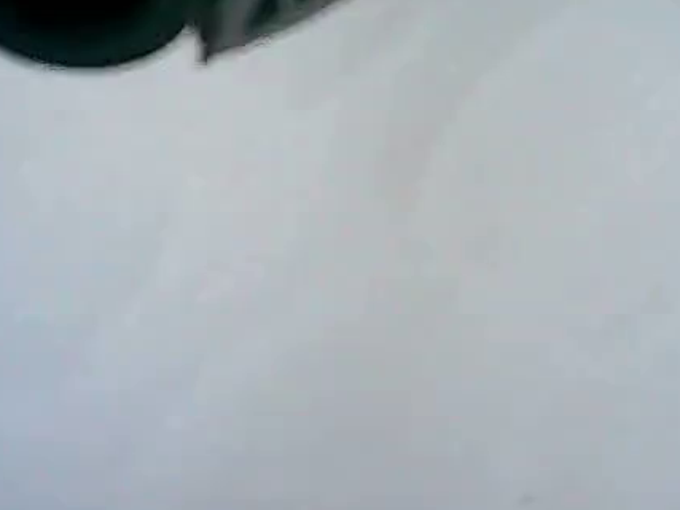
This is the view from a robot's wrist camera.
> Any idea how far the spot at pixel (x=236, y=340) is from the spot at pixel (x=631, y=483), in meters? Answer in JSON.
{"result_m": 0.164}
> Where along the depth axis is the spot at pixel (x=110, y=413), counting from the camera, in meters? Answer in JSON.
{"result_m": 0.284}
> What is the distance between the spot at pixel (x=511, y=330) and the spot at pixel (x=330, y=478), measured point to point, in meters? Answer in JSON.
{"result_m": 0.091}
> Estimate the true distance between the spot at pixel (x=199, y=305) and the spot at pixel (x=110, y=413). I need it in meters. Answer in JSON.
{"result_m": 0.054}
